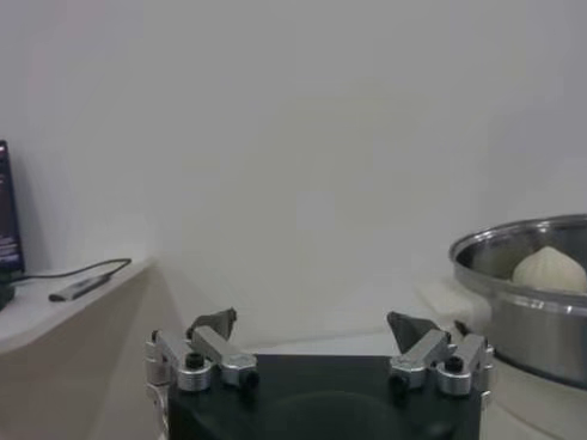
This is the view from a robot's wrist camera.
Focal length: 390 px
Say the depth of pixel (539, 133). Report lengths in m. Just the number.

0.674

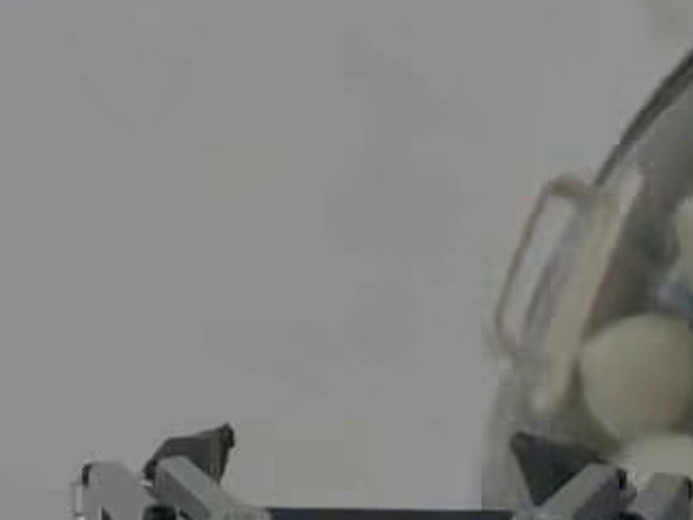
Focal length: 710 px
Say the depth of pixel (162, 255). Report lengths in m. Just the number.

0.660

